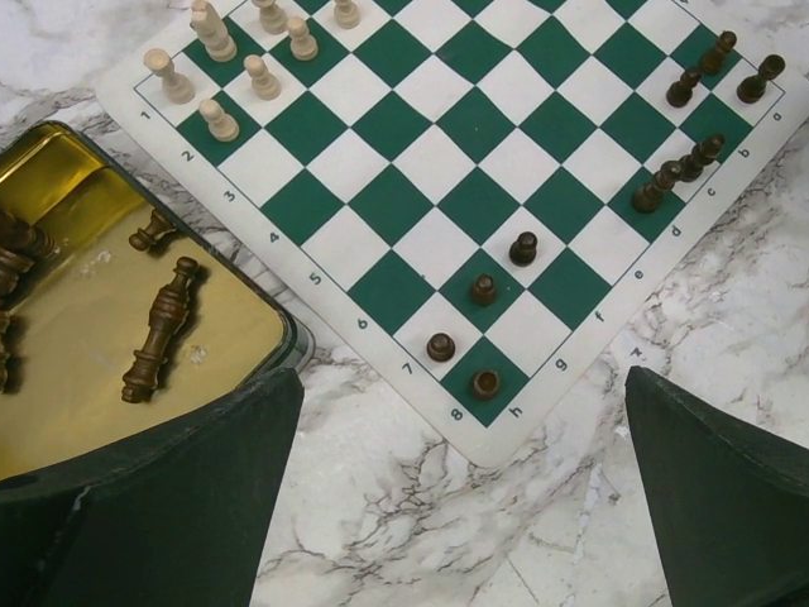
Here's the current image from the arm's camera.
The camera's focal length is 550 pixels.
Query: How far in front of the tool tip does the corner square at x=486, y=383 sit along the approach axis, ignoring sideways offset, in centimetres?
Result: 8.1 centimeters
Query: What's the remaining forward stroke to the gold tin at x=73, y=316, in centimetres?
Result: 11.0 centimeters
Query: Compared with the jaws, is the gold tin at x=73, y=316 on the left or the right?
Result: left
